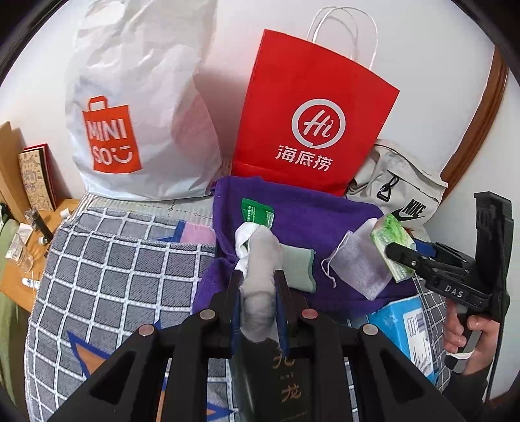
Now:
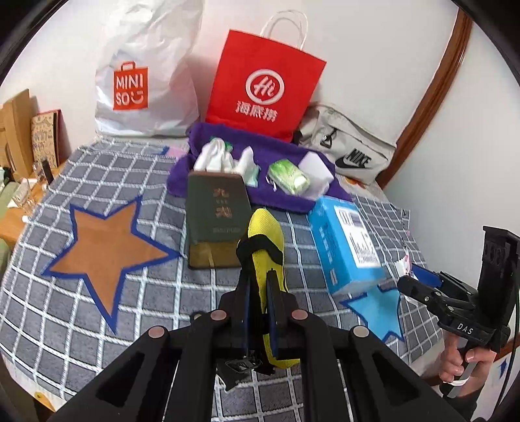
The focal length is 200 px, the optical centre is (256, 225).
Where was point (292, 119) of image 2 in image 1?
[350, 168]
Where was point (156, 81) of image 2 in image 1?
[148, 128]
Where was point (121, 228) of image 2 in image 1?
hidden
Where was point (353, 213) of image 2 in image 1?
[418, 313]
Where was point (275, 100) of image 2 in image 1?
[331, 144]
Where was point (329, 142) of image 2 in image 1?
[387, 193]
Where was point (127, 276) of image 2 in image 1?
out of view
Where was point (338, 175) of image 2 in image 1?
hidden
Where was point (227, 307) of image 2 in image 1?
on the gripper
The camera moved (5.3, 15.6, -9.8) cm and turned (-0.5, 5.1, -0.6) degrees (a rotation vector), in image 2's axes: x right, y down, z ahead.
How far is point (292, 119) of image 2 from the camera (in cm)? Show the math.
In image 1: (350, 168)
Lens distortion: too large to triangulate
Depth ≈ 43.6 cm
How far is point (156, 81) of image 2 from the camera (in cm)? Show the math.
In image 1: (148, 128)
Lens distortion: too large to triangulate
Depth ≈ 25.5 cm
